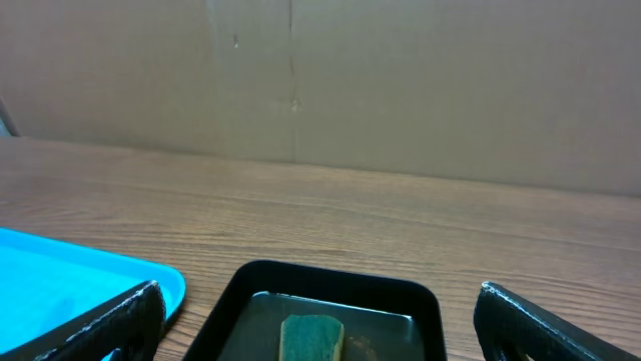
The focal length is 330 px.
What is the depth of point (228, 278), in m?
0.365
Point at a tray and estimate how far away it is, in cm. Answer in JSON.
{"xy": [384, 307], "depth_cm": 31.6}
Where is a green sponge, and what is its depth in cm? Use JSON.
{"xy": [312, 332], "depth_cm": 26.4}
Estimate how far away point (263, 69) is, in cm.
59.2
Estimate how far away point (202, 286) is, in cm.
35.3
